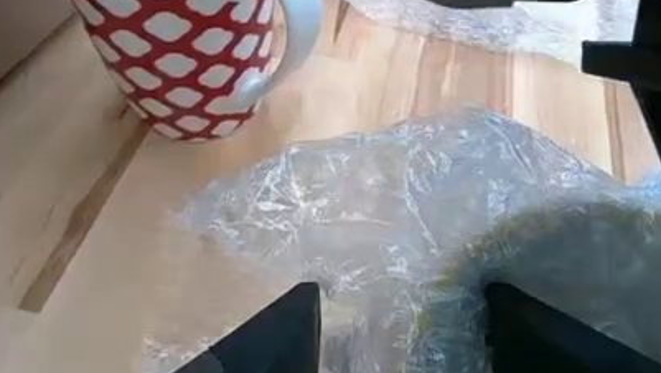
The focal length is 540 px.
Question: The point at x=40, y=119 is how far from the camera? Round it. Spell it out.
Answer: Ten inches.

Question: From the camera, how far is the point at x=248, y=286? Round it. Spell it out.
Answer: Eight inches.

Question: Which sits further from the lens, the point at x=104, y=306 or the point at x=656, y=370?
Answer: The point at x=104, y=306.

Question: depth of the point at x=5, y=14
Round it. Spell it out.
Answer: Ten inches.

